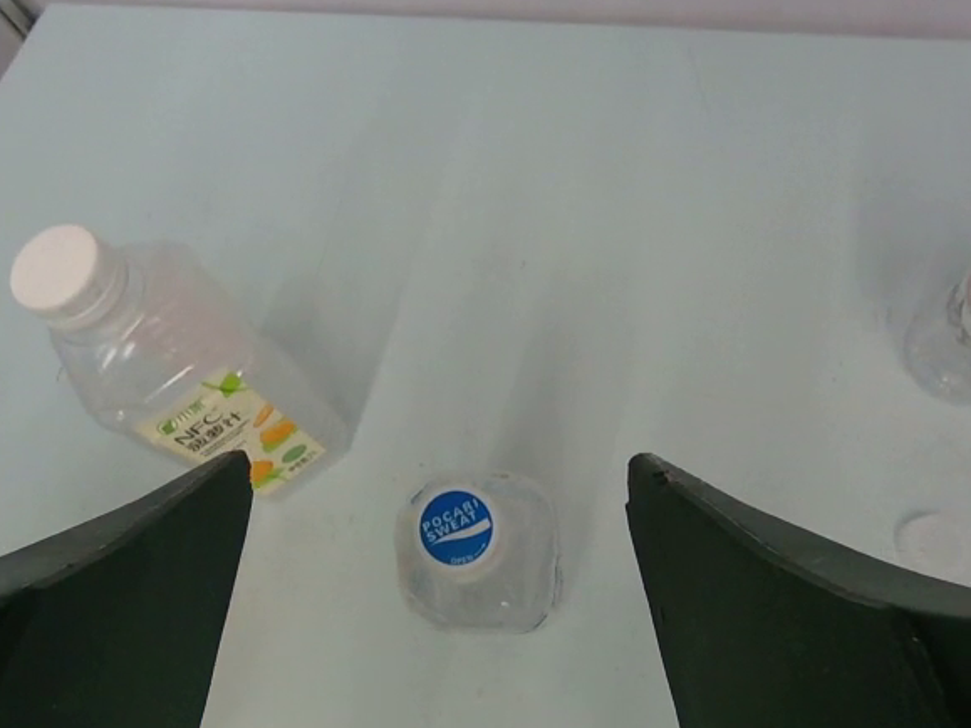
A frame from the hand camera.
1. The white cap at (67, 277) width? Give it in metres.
0.042 m
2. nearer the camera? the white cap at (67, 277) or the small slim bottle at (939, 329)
the white cap
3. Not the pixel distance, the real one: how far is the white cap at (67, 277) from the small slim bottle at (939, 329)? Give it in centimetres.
47.0 cm
